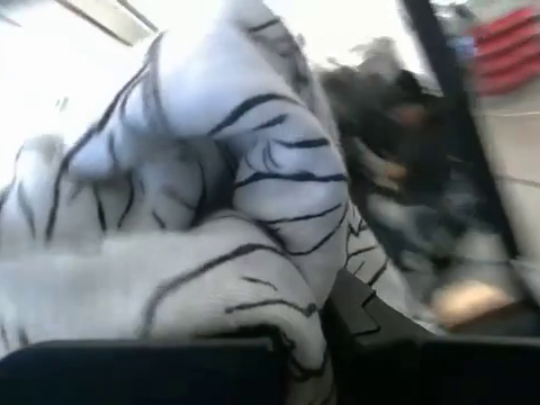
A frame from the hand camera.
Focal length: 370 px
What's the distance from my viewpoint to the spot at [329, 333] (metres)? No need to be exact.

Close to 0.07 metres.

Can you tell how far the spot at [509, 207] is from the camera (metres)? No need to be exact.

Looks like 0.55 metres.

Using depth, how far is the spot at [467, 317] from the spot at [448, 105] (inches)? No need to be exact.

15 inches or so.

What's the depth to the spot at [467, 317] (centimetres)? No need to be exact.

Roughly 65 centimetres from the viewpoint.

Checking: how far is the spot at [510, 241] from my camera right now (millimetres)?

I'd estimate 563 millimetres.

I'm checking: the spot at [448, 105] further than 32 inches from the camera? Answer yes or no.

no

